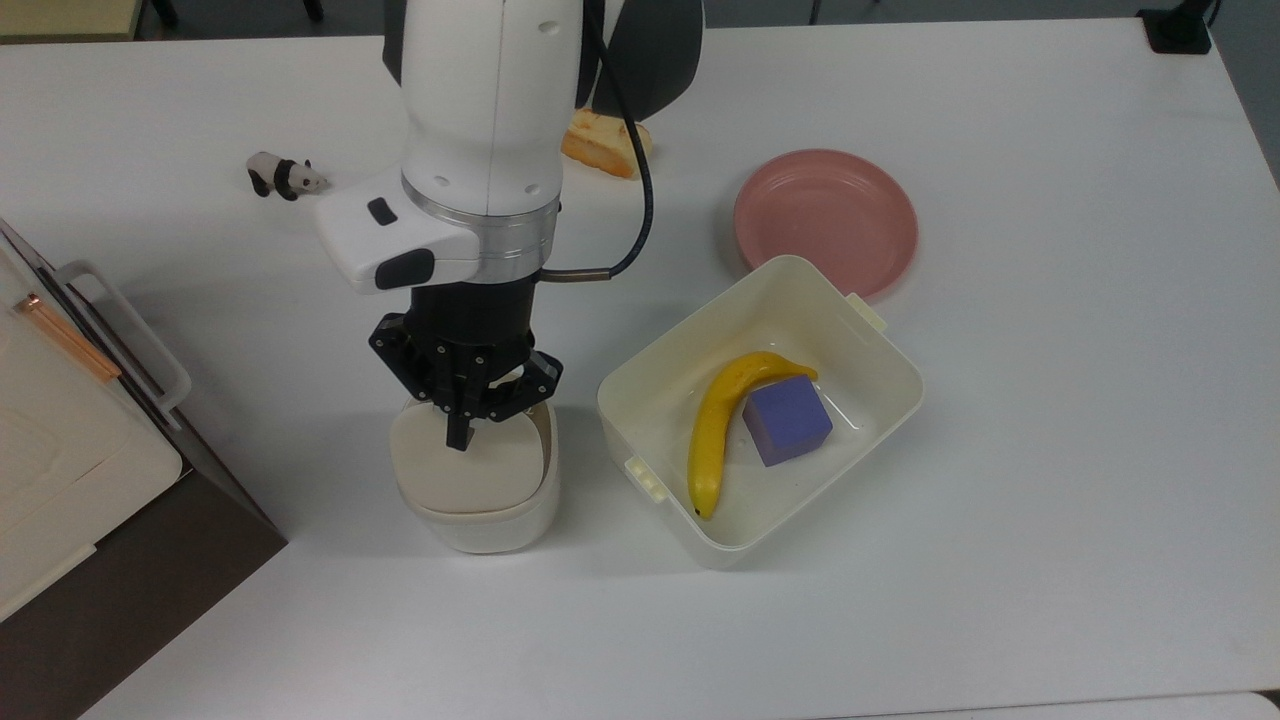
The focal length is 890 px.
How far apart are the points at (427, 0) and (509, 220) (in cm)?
11.4
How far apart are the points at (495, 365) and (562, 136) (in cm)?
17.3
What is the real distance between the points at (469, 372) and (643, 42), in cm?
22.9
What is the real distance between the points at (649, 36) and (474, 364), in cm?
22.5
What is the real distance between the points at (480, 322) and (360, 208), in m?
0.09
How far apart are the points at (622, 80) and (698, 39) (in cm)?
5.1
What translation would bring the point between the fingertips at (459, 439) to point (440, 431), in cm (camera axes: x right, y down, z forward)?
-1.1, -0.7, -1.3
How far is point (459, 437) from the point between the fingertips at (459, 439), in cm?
1.9
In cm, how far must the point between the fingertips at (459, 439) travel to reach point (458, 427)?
2.9
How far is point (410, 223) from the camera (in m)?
0.47
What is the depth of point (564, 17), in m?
0.41
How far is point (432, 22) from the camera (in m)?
0.40
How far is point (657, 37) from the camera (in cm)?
49.6
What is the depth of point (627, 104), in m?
0.53
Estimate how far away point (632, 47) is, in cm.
49.6
